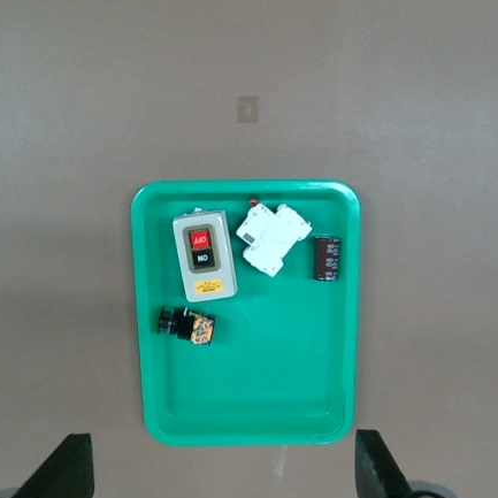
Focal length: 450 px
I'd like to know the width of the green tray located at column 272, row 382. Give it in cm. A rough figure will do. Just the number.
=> 26
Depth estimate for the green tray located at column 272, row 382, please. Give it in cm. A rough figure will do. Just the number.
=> 58
